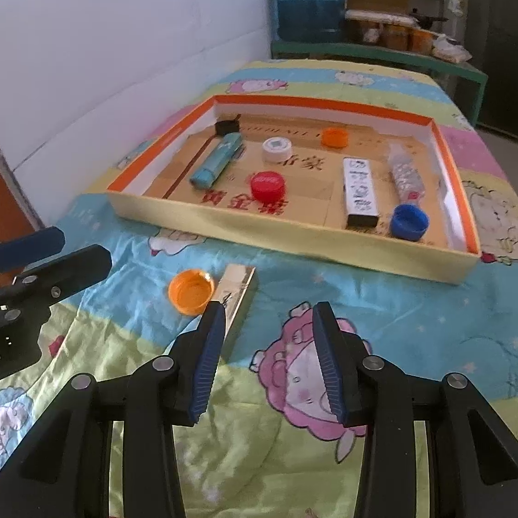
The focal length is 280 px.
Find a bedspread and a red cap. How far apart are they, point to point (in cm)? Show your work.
Bedspread: pixel (267, 450), depth: about 11.4 cm
Red cap: pixel (267, 185), depth: about 23.6 cm
Offset across the image: about 15.1 cm
Depth offset = 23.6 - 11.4 = 12.2 cm
Straight-line distance = sqrt(offset across the image^2 + depth offset^2) = sqrt(15.1^2 + 12.2^2) = 19.4 cm
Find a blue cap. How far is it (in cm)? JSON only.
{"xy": [409, 222], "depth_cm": 20.7}
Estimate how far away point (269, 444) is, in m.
0.116
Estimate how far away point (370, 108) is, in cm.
31.2
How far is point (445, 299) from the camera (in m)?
0.165
